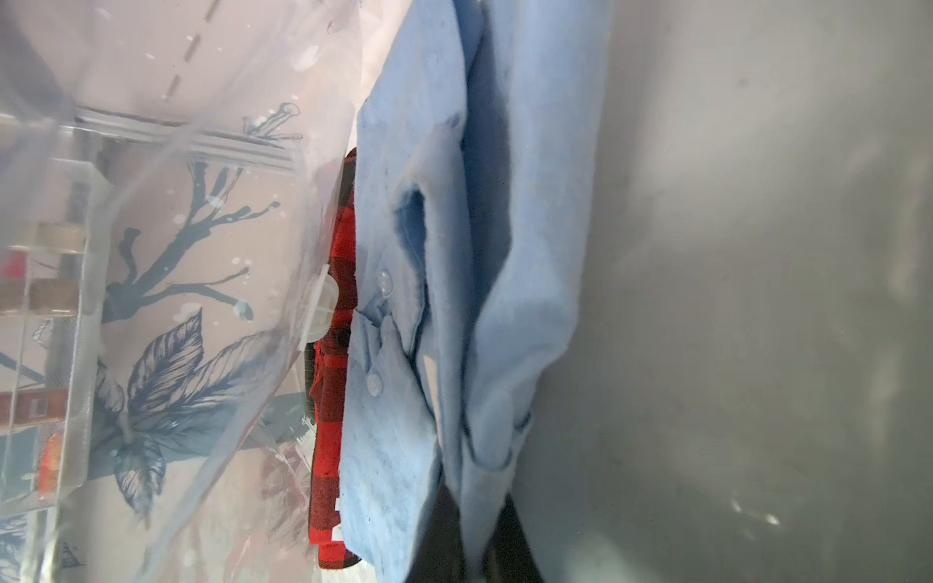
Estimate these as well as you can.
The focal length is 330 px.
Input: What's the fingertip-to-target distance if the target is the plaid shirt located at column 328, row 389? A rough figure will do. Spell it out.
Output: One hundred seventy-eight millimetres.
